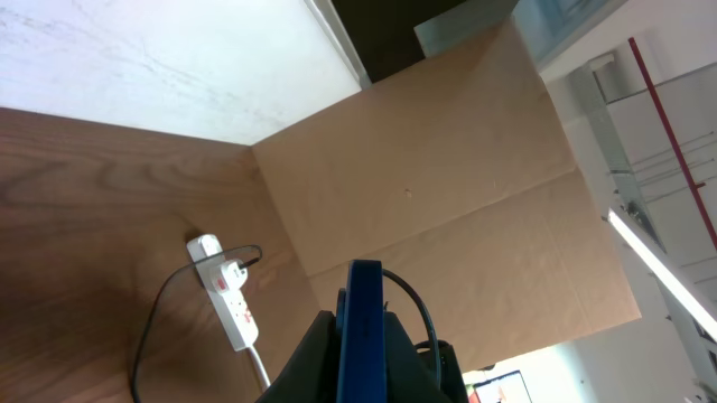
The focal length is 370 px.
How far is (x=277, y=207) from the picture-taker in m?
1.030

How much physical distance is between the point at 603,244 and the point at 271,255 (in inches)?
31.70

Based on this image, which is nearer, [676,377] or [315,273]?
[315,273]

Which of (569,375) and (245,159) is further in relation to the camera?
(569,375)

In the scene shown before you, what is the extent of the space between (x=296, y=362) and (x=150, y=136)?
689 mm

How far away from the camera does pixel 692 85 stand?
254.0 cm

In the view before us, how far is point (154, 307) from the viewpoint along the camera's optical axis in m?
0.496

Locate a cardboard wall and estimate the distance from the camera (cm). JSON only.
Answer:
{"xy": [448, 191], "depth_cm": 93.3}

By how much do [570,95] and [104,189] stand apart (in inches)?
136.09

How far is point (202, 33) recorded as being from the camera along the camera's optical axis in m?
0.428

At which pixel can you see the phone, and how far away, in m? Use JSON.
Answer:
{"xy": [363, 335], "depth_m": 0.066}

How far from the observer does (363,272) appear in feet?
0.252

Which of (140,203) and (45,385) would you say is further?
(140,203)

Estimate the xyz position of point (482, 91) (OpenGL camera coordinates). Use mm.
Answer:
(297, 272, -891)

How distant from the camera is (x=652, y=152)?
2644 millimetres

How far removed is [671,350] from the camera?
10.360 feet

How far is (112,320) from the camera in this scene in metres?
0.430

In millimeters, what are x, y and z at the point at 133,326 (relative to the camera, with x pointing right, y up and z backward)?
(-287, -157, -455)

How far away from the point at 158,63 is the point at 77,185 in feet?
0.613
